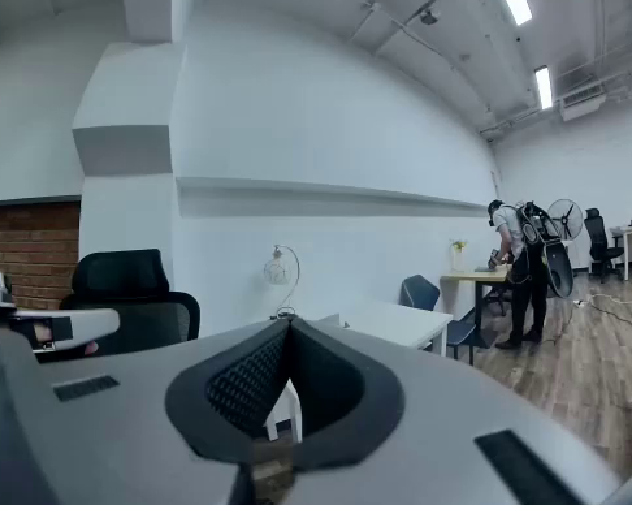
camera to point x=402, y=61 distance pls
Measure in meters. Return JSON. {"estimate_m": 1.627}
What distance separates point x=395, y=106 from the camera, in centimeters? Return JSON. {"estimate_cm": 150.6}
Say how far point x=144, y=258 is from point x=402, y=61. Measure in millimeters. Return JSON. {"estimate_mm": 2981}
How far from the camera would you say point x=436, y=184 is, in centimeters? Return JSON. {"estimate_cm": 170.7}
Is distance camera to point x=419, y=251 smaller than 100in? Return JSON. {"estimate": true}
